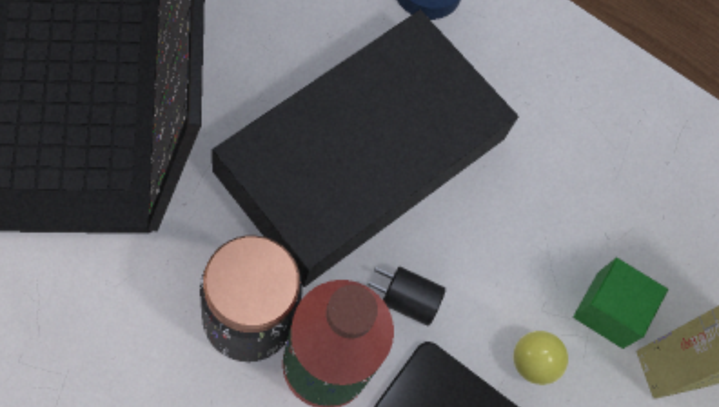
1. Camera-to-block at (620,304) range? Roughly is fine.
~758 millimeters.
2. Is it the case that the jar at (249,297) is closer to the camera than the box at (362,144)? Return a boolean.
True
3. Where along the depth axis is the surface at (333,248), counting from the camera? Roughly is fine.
~741 millimeters.
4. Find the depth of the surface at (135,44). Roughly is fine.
~817 millimeters.
